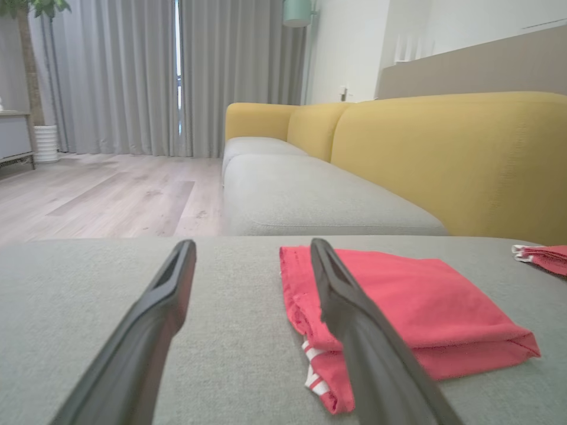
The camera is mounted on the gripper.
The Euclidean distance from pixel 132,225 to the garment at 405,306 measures 1.43 m.
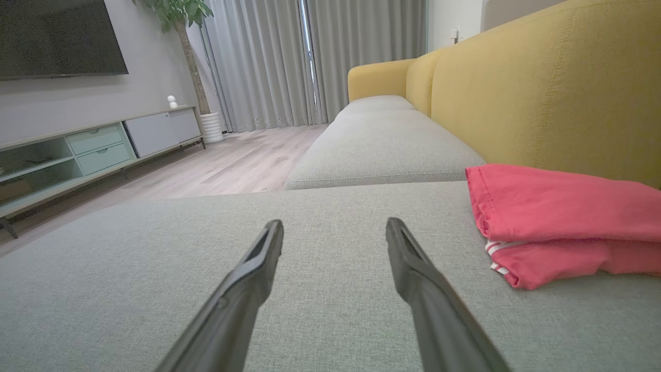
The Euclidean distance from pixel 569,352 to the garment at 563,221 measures 0.12 m.
